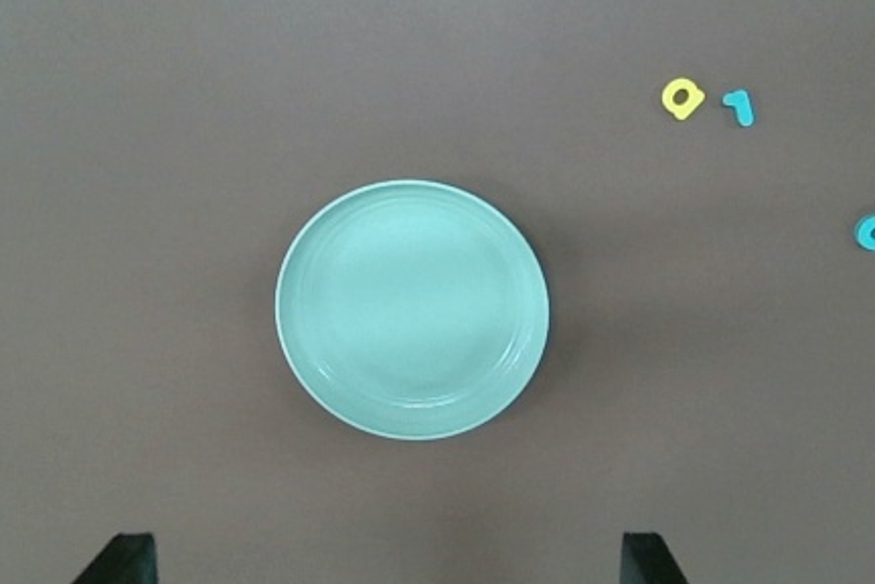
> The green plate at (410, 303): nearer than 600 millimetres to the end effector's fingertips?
yes
